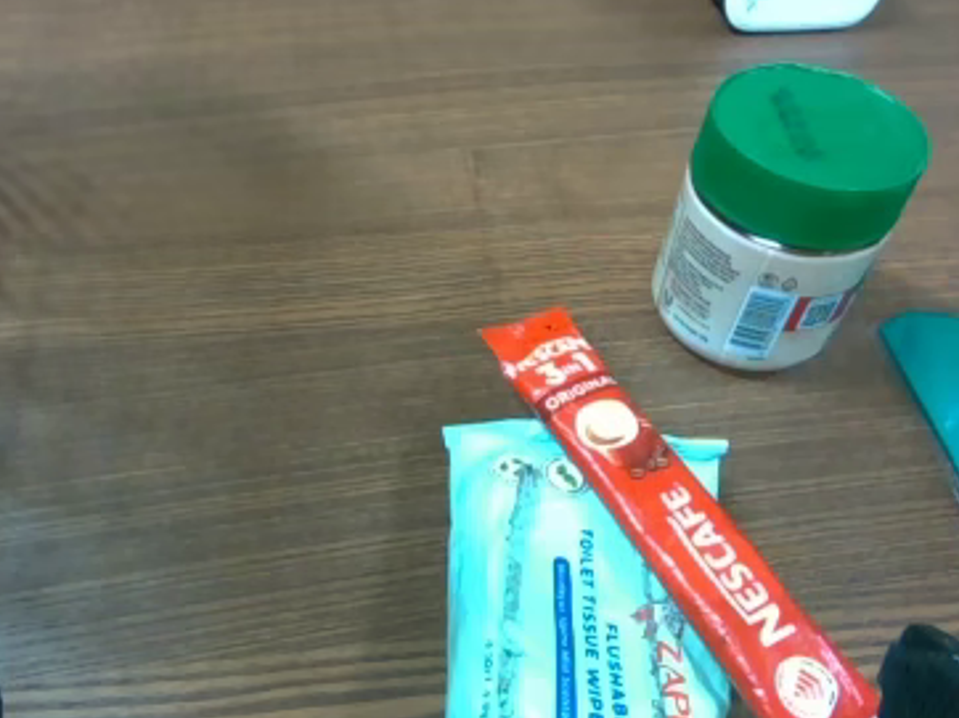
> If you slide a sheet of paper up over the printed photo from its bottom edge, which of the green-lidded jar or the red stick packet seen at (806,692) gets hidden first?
the red stick packet
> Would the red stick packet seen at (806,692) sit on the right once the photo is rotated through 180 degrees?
no
